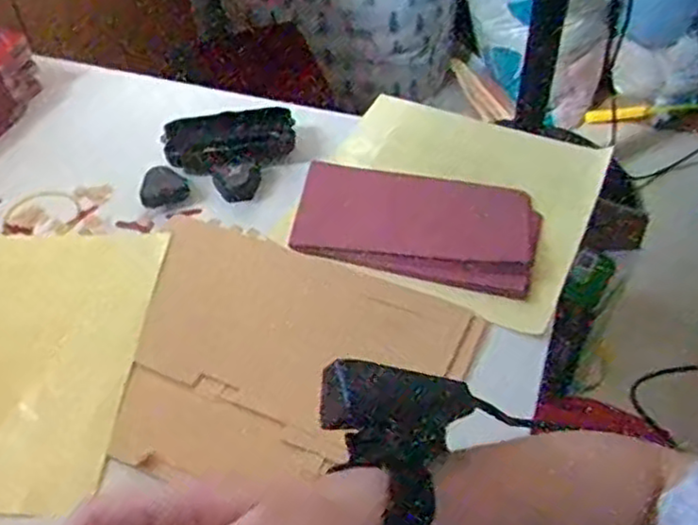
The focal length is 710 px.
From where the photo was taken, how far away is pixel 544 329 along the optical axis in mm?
486

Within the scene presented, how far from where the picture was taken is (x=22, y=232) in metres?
0.573

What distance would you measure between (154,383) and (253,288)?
0.098 metres

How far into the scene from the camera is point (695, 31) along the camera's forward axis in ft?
4.382

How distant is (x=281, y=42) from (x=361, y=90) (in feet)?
0.669

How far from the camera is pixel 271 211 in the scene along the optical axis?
572 millimetres

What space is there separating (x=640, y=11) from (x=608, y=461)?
1184 mm

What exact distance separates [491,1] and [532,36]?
0.347ft

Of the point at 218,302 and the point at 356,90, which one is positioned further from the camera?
the point at 356,90

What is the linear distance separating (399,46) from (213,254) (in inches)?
41.95

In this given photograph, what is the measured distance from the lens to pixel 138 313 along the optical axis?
0.500 meters

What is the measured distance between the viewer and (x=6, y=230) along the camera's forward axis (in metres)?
0.573

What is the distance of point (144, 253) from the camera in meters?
0.543

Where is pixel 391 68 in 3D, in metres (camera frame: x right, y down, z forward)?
(0.093, -0.418, 1.522)

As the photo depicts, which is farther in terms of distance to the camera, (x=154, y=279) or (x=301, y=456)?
(x=154, y=279)

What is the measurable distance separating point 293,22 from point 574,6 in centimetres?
56.9

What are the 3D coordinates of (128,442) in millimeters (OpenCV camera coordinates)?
(-137, 111, 437)

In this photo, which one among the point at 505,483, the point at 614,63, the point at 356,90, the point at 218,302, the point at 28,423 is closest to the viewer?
the point at 505,483

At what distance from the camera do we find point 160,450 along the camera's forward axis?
43.3cm

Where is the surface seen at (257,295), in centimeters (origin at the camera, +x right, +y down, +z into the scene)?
(-6.6, 2.3, 50.8)

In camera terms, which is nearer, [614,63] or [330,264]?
[330,264]

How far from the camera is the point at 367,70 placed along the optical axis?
1535 millimetres

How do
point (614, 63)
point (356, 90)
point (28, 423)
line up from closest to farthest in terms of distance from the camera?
point (28, 423) → point (614, 63) → point (356, 90)
